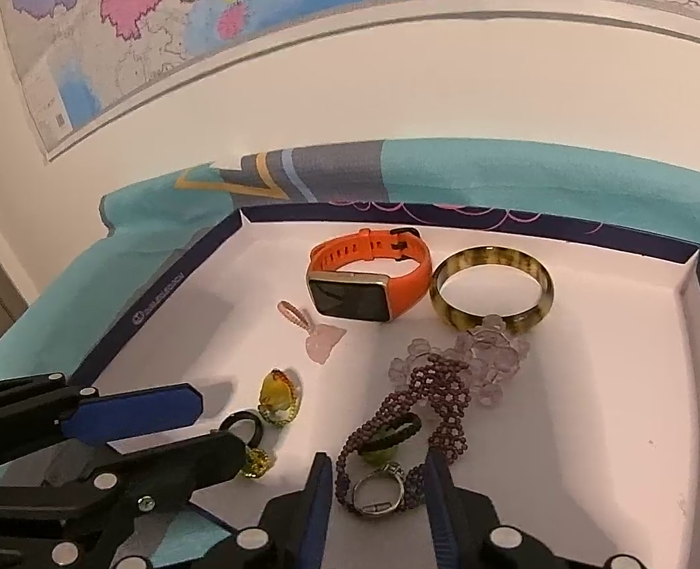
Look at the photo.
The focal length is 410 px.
[request] What's the depth to the spot at pixel (469,277)?
[1] 81.5 cm
[2] 10.4 cm
[3] 20.7 cm
[4] 41.1 cm
[reply] [3]
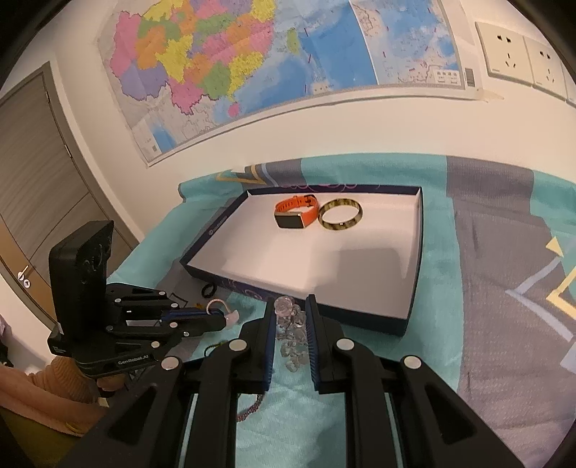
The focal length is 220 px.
[request] What's the depth to the spot at pixel (475,233)?
[1] 11.0 cm
[2] 19.2 cm
[reply] [2]
